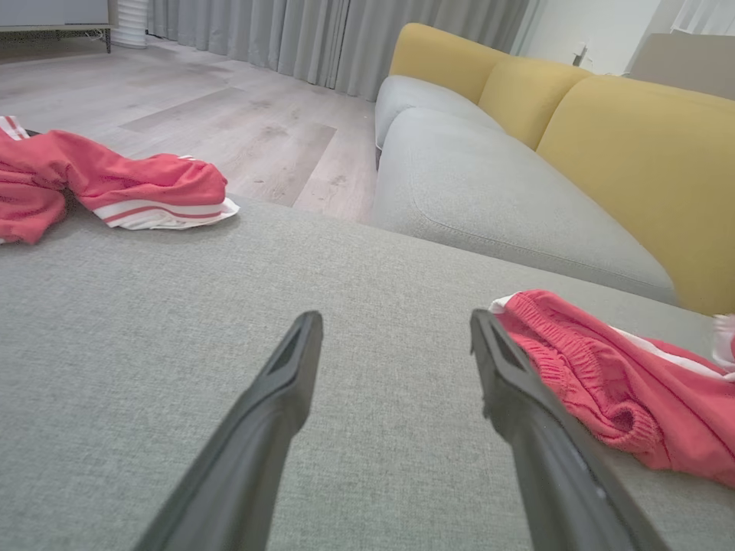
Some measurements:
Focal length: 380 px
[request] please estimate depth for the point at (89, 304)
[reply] 23.2 centimetres.
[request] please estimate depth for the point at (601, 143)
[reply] 110.9 centimetres.
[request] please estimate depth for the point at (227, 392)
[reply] 20.1 centimetres.
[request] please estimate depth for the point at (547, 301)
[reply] 26.4 centimetres.
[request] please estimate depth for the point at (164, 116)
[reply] 168.0 centimetres.
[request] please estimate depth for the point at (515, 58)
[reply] 221.4 centimetres.
